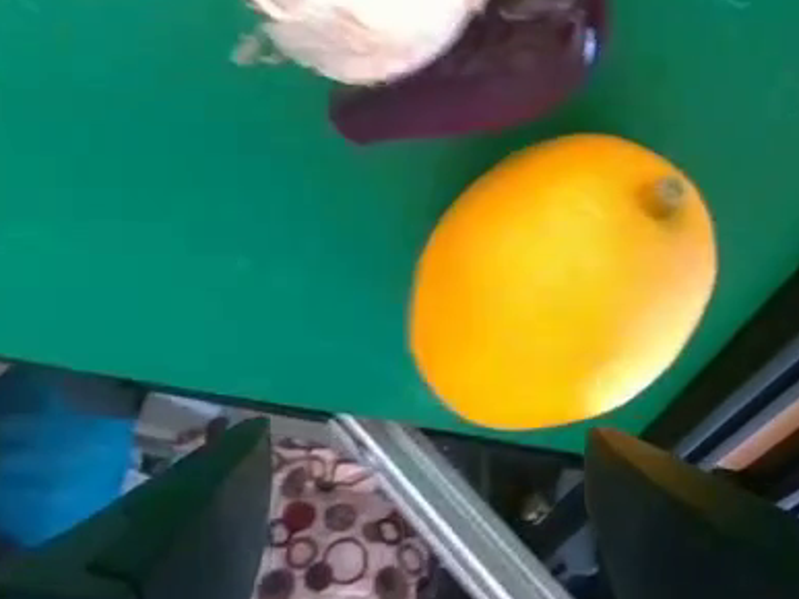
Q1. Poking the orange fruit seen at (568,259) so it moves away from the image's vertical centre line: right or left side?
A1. left

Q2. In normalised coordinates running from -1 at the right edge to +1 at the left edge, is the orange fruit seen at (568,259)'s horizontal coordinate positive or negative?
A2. negative

